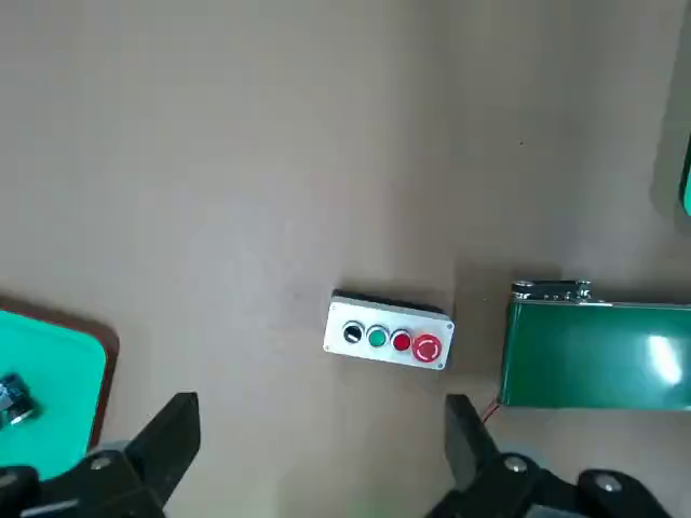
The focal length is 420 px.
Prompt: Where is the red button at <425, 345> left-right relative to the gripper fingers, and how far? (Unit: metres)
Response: 0.105 metres right

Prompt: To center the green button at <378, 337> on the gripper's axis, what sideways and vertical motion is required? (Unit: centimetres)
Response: 4.3 centimetres right and 9.5 centimetres down

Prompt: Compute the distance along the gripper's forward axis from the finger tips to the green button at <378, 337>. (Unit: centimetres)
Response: 39.2 centimetres

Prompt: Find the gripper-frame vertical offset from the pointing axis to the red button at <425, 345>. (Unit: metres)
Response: 0.105 metres down

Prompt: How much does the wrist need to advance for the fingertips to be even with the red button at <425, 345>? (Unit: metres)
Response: 0.386 metres

